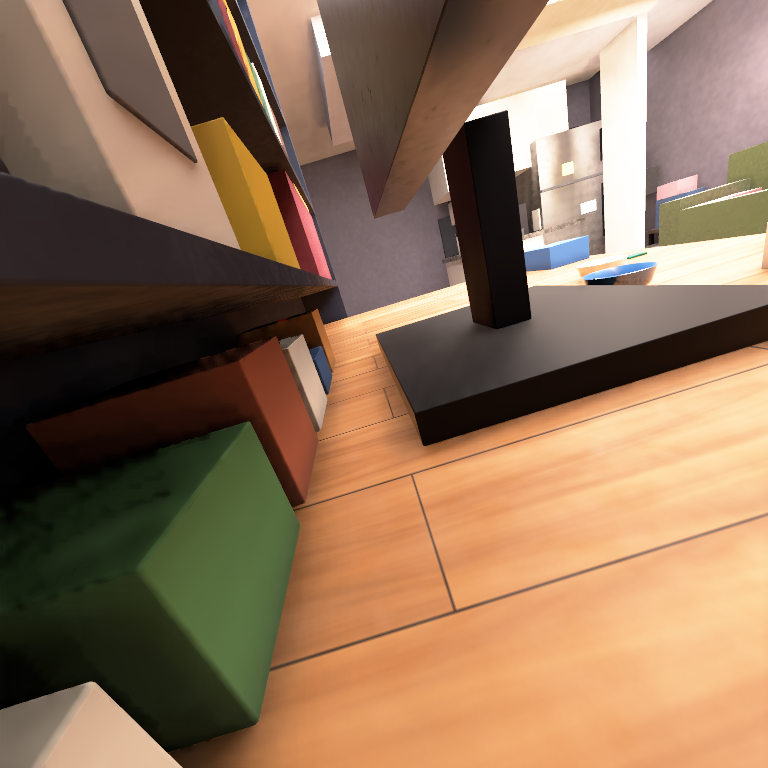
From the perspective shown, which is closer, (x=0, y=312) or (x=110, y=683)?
(x=0, y=312)

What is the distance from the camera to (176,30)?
1.481 feet

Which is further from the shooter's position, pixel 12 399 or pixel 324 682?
pixel 12 399

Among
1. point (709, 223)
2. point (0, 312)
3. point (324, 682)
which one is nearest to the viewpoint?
point (0, 312)

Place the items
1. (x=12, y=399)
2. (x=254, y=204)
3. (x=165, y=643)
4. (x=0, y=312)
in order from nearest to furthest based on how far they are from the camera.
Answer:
(x=0, y=312) → (x=165, y=643) → (x=12, y=399) → (x=254, y=204)

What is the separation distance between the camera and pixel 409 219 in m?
4.659

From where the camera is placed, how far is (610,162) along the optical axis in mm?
3461

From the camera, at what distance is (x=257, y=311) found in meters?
0.943

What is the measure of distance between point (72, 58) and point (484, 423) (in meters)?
0.357

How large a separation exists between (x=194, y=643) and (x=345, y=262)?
16.726 feet

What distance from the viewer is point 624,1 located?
2.306 meters

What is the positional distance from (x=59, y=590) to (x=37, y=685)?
49mm

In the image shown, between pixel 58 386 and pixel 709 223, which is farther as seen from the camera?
pixel 709 223

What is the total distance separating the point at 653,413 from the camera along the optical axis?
0.827 feet

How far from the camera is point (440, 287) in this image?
502.9 cm

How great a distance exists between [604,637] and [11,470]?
0.416 meters

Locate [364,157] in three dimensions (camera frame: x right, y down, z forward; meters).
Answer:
(-0.059, -0.690, 0.908)

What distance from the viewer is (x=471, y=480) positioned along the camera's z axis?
0.785ft

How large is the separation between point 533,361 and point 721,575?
216 millimetres

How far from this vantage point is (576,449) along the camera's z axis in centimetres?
23.8

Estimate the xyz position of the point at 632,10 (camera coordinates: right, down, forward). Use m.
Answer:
(2.036, -3.061, 2.444)

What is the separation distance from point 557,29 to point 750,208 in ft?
6.947

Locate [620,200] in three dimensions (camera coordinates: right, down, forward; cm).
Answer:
(276.0, -214.1, 348.0)
